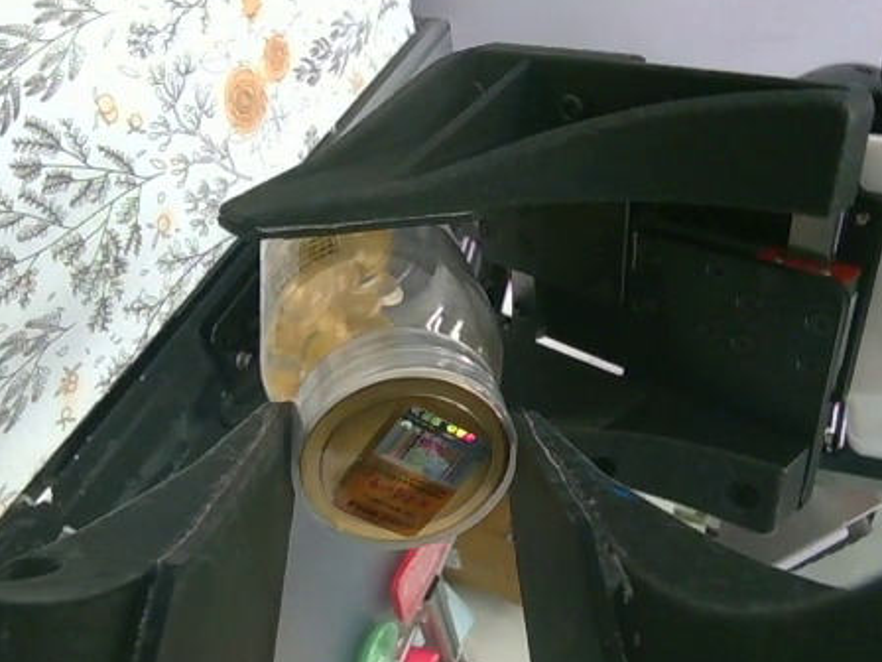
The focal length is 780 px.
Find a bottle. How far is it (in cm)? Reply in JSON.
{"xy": [378, 331], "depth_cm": 13.7}
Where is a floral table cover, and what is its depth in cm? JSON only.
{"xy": [178, 16], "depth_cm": 39.1}
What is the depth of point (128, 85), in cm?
36.8
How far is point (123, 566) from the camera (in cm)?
7.3
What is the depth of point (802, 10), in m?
0.55
